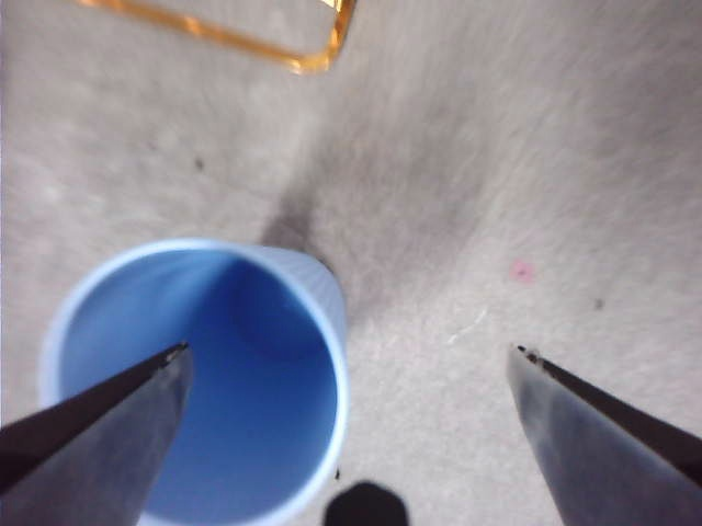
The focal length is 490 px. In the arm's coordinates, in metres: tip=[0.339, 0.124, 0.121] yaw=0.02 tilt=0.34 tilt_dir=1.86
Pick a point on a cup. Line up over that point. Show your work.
Cup: pixel (257, 311)
Where the gripper would land: (377, 308)
Error right in the image ≈ -0.056 m
Error up in the image ≈ -0.003 m
Image right, in the arm's axes = (cos(yaw), sin(yaw)) = (cos(0.02), sin(0.02)) = (1.000, 0.020)
Image up, in the arm's axes = (-sin(yaw), cos(yaw)) = (-0.020, 1.000)
Move = error right × image right + error up × image up = -0.056 × (1.000, 0.020) + (-0.003) × (-0.020, 1.000) = (-0.056, -0.004) m
Target = tip + move = (0.339, 0.124) + (-0.056, -0.004) = (0.283, 0.120) m
Length of the move = √((-0.056)² + (-0.004)²) = 0.056 m
Lined up already (within 0.02 m)? 0.056 ≥ 0.02, so no
